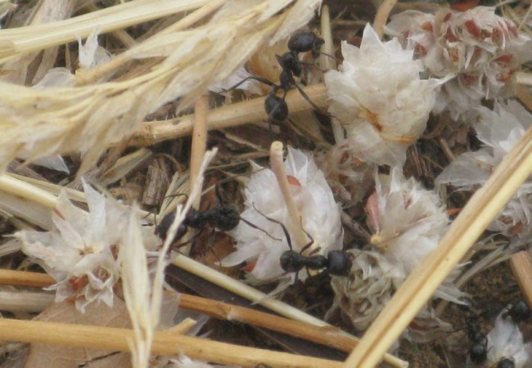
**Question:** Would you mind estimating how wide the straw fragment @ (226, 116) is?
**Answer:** I'd say 0.2 centimeters.

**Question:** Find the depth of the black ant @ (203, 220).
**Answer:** Roughly 10.0 centimeters from the viewpoint.

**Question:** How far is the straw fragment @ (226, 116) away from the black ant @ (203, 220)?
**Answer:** About 1.0 centimeters apart.

